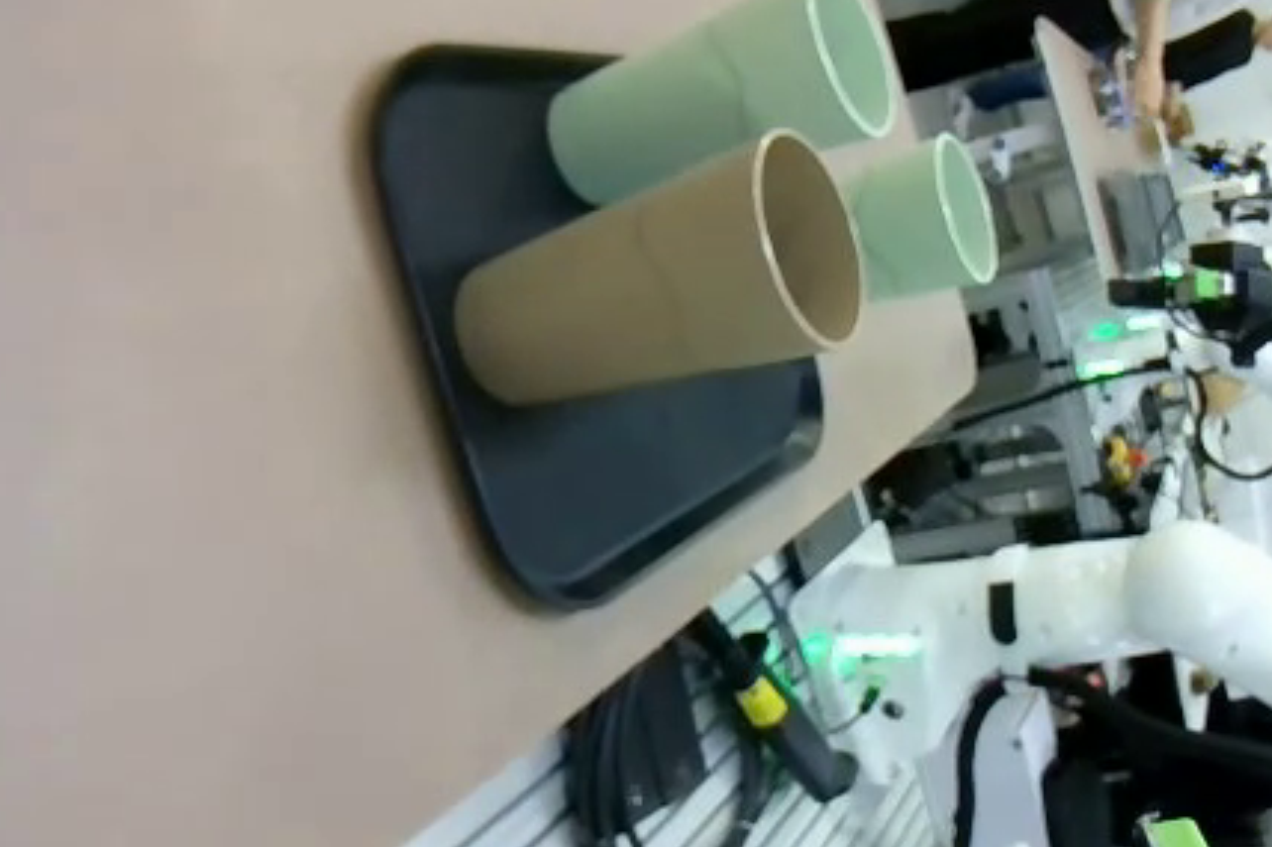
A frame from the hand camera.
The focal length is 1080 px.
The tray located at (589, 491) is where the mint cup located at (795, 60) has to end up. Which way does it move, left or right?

Left

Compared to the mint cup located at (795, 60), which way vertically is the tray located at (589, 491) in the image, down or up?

Down

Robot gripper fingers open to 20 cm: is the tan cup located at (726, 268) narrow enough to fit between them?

Yes

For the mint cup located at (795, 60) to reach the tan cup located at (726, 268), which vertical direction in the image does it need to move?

Down

